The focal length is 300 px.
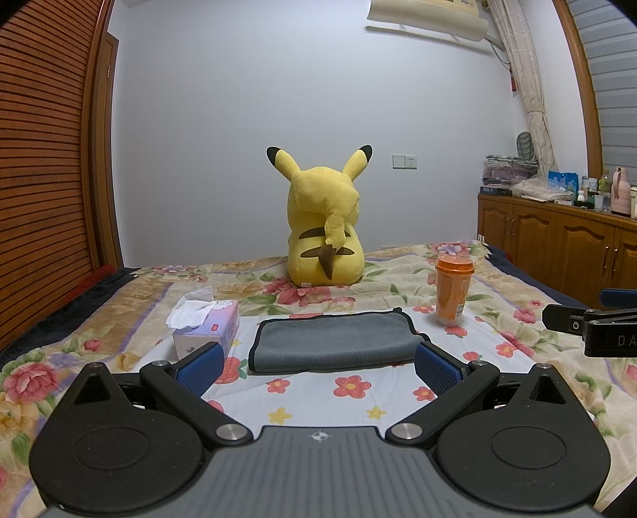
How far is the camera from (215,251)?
5.933 feet

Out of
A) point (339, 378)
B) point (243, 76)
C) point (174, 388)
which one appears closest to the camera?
point (174, 388)

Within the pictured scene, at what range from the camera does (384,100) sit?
1.63 m

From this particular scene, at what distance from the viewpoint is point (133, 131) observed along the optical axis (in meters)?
1.49

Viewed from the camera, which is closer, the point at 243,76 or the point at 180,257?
the point at 243,76

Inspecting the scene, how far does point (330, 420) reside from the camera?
33.8cm

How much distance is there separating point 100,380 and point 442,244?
1282mm

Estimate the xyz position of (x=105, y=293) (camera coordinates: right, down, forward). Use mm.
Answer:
(-632, 51, 697)

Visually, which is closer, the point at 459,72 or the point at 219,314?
the point at 219,314

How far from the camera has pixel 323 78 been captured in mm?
1556

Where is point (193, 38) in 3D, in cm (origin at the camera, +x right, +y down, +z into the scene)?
(-85.3, -157.8, 134.2)

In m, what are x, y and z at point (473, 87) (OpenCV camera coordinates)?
(1.107, -1.380, 1.623)

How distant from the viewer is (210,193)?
1694 mm

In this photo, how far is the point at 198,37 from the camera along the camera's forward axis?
1.35m

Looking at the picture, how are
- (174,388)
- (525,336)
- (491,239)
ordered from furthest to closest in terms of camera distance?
(491,239)
(525,336)
(174,388)

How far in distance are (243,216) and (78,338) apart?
138.6 cm

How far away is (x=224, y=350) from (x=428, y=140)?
6.043 feet

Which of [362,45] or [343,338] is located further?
[362,45]

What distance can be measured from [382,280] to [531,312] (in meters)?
0.45

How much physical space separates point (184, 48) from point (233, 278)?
5.487 feet

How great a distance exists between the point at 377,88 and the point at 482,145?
85.1cm

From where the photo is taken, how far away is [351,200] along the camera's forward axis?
0.80 metres

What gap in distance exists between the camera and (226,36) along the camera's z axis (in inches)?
54.19
